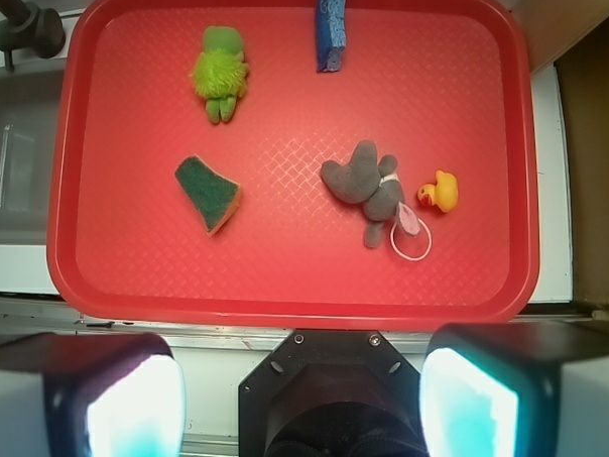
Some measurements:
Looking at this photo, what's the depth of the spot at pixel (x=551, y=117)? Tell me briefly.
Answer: The spot at pixel (x=551, y=117) sits about 30.1 cm away.
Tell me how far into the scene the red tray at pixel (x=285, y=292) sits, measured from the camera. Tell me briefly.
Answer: That's 28.3 cm.
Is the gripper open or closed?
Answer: Open, jaws wide apart
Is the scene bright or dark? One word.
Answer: Bright
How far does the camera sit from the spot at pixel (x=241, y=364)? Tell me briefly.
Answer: The depth is 27.7 cm.
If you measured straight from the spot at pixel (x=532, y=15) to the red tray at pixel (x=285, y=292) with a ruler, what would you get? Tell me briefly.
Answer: ~32.7 cm
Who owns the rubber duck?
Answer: Can't tell from the photo
